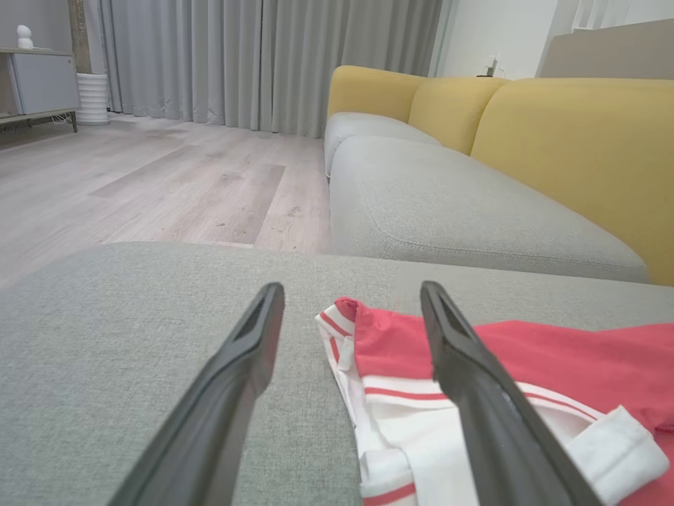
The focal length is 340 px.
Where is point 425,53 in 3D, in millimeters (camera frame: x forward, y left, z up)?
(3200, -818, 1856)

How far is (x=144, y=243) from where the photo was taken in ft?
1.239

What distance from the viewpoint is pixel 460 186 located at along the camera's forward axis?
76.6 cm

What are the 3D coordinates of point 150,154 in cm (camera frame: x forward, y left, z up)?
(208.3, 110.2, 58.4)

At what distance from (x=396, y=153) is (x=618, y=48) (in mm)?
888

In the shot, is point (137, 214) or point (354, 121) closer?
point (137, 214)

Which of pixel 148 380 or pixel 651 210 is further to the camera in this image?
pixel 651 210

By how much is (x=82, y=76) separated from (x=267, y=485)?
10.340 feet

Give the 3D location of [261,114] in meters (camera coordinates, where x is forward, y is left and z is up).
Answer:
(3.330, 0.712, 1.313)

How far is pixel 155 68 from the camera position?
3.112 meters

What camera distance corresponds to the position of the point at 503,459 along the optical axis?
5.7cm

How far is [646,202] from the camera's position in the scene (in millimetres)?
666

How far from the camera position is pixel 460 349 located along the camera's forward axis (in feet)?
0.244

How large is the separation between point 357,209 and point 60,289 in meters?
0.531

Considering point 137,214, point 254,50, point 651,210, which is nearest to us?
point 651,210

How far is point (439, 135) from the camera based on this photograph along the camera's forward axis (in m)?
1.871

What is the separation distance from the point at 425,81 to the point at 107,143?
2140mm

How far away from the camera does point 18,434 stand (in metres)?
0.160

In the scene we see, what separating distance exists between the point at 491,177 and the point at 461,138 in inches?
28.64

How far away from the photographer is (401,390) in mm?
179

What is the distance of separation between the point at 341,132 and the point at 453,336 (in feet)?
5.751

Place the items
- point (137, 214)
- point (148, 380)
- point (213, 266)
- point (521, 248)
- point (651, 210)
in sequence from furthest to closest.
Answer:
point (137, 214), point (651, 210), point (521, 248), point (213, 266), point (148, 380)

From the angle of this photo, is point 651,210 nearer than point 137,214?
Yes
